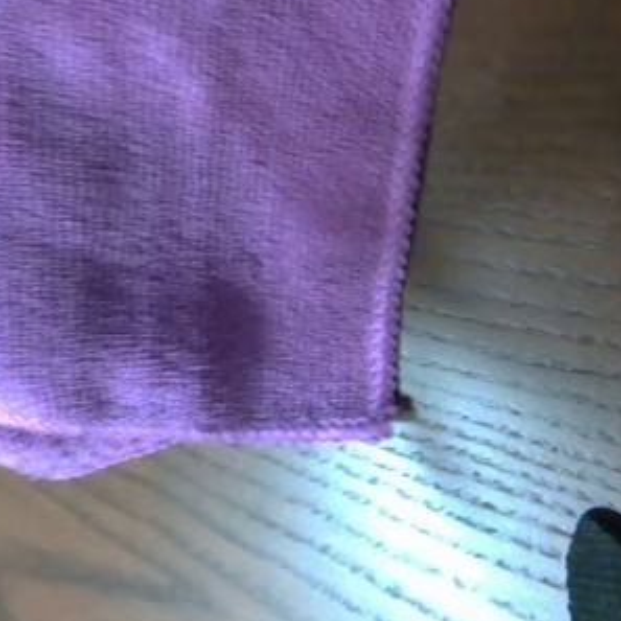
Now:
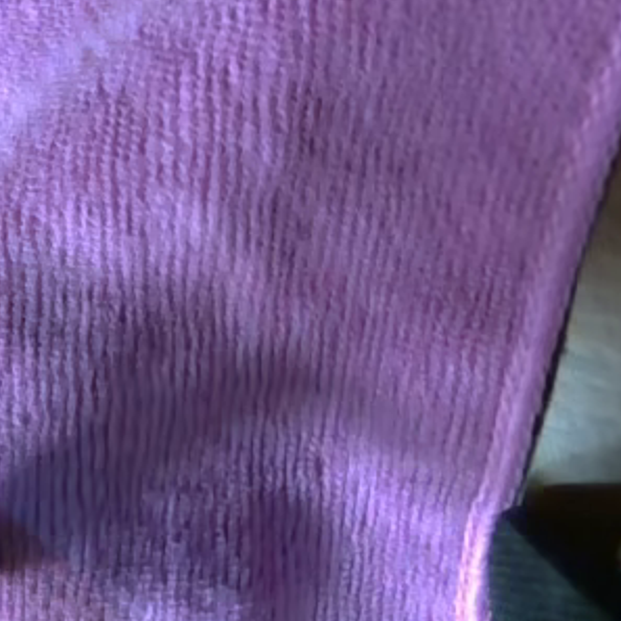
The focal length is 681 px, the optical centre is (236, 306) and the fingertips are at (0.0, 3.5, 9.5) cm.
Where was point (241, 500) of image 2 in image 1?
[198, 288]
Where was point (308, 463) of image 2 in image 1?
[250, 263]
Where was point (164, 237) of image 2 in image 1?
[137, 68]
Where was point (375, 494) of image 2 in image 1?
[302, 282]
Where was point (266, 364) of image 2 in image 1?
[215, 179]
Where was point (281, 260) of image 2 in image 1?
[224, 89]
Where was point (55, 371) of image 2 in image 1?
[55, 176]
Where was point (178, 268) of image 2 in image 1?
[147, 96]
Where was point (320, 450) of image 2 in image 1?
[259, 252]
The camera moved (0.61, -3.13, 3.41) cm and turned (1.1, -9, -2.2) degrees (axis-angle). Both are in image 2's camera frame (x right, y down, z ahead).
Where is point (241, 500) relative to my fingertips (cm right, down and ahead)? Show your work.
Same point in image 1: (198, 288)
Lens distortion: small
Without the rotation = (198, 288) rotated by (-1.1, 9, 2.2) degrees = (306, 302)
Parallax in y = 302 - 500 = -198 px
Pixels from centre = 302 - 306 = -4 px
Depth = (focal length · move down - pixels from centre · move ahead) / parallax = (681 · (-3.13) - (-4) · 3.41) / (-198) = (-2131.53 - (-13.64)) / (-198) = -2117.89 / (-198) = 10.7 cm
Right of the camera = (x - centre x) · depth / focal length = (241 - 236) · 10.7 / 681 = 0.1 cm
Down from the camera = (y - centre y) · depth / focal length = (500 - 306) · 10.7 / 681 = 3.0 cm
From the fingertips = (right, down, depth) - fingertips = (0.1, 3.0, 10.7) - (0.0, 3.5, 9.5) = (0.1, -0.5, 1.2) cm
Between the fingers? maybe
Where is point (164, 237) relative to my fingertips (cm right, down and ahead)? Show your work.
Same point in image 1: (137, 68)
Lens distortion: small
Without the rotation = (137, 68) rotated by (-1.1, 9, 2.2) degrees = (254, 83)
Parallax in y = 83 - 237 = -154 px
Pixels from centre = 83 - 306 = -223 px
Depth = (focal length · move down - pixels from centre · move ahead) / parallax = (681 · (-3.13) - (-223) · 3.41) / (-154) = (-2131.53 - (-760.43)) / (-154) = -1371.1 / (-154) = 8.9 cm
Right of the camera = (x - centre x) · depth / focal length = (164 - 236) · 8.9 / 681 = -0.9 cm
Down from the camera = (y - centre y) · depth / focal length = (237 - 306) · 8.9 / 681 = -0.9 cm
From the fingertips = (right, down, depth) - fingertips = (-0.9, -0.9, 8.9) - (0.0, 3.5, 9.5) = (-0.9, -4.4, -0.6) cm
Between the fingers? no
